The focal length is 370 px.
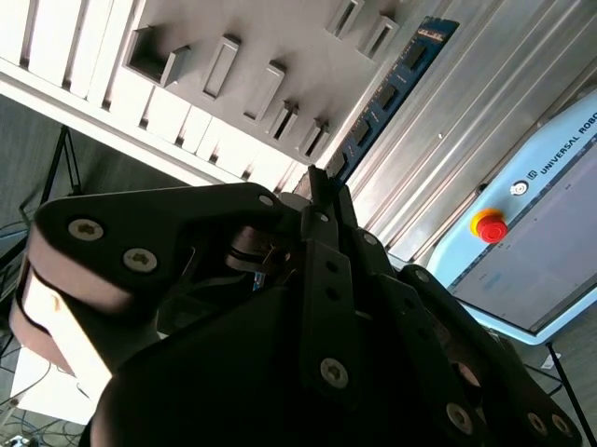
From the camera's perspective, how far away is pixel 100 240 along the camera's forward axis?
0.075 m

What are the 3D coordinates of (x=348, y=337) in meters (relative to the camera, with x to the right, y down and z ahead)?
(0.011, 0.025, 0.077)

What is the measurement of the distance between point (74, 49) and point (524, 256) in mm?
531

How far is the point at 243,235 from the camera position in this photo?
111mm

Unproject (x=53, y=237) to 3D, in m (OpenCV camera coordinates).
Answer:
(-0.047, 0.003, 0.070)

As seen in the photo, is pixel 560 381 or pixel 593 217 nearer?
pixel 593 217

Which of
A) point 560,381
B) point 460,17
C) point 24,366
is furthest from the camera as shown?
point 560,381

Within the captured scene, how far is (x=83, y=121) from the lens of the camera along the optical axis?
0.381 meters

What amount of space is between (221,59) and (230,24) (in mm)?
31

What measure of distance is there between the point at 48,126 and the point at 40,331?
1406 mm

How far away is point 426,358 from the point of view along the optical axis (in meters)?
0.080

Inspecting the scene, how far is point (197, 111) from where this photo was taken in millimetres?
377

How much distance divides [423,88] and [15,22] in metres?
0.386

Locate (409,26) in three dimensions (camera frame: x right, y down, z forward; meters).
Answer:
(0.102, -0.176, 0.332)

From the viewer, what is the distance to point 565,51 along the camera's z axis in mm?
346

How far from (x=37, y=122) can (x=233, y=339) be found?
146.0 cm

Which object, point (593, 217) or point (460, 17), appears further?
point (593, 217)

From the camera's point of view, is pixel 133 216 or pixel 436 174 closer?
pixel 133 216

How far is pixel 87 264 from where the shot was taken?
0.069 m

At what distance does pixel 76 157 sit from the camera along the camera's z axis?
1234 mm

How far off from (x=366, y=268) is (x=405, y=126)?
0.307 metres

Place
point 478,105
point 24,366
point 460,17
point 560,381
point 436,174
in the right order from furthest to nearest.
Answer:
point 560,381 → point 24,366 → point 436,174 → point 478,105 → point 460,17

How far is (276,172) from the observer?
0.412 metres
